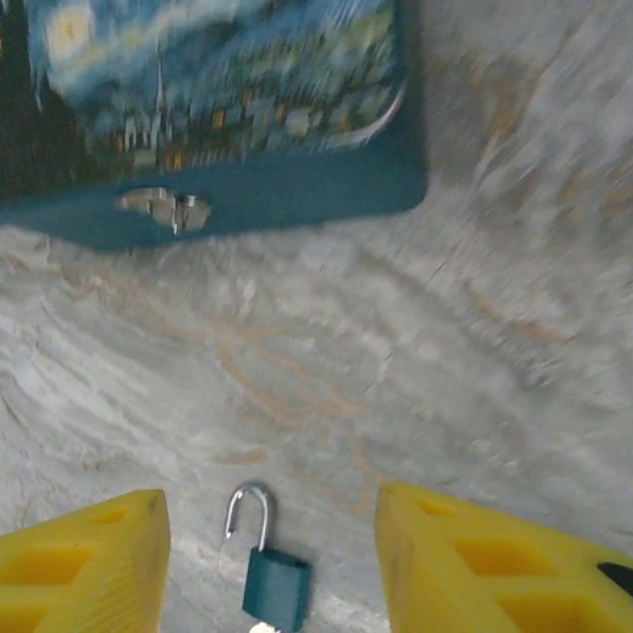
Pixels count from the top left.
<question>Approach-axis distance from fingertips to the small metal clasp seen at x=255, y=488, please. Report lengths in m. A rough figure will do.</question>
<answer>approximately 0.09 m</answer>
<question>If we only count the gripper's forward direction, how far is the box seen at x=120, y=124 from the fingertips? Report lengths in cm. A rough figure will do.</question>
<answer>approximately 11 cm</answer>
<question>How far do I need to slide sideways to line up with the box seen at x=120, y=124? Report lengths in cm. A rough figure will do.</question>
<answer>left by 5 cm</answer>
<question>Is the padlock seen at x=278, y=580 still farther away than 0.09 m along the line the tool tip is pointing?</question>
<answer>no</answer>
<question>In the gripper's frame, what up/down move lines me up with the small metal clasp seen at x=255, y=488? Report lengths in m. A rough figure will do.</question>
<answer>down by 0.08 m</answer>
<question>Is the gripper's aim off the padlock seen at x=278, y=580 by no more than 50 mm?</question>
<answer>no</answer>
